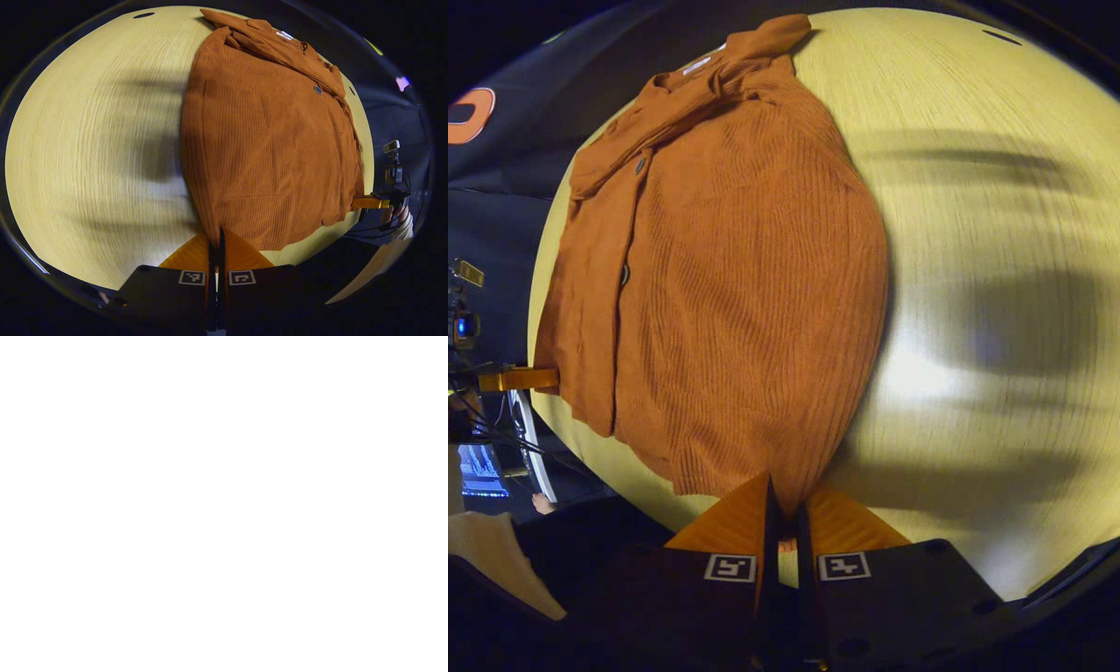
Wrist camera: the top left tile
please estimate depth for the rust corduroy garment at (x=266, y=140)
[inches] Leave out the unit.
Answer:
6.8
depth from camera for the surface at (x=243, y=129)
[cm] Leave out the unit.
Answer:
16.2
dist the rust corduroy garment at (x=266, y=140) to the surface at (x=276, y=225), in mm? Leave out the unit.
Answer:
125
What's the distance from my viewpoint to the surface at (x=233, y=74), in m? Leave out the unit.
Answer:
0.160
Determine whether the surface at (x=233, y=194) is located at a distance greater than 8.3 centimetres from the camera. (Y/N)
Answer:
Y
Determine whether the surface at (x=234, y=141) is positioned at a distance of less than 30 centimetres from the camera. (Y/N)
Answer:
Y
